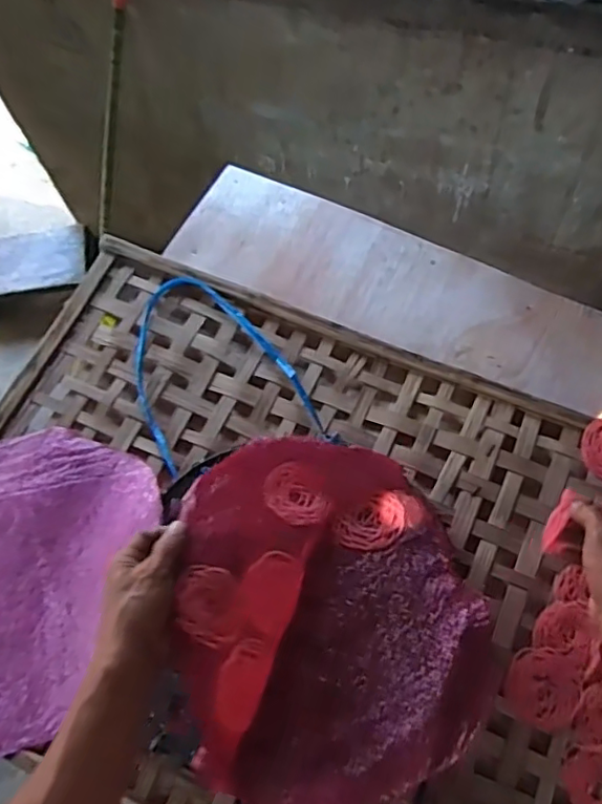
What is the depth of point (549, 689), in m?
0.65
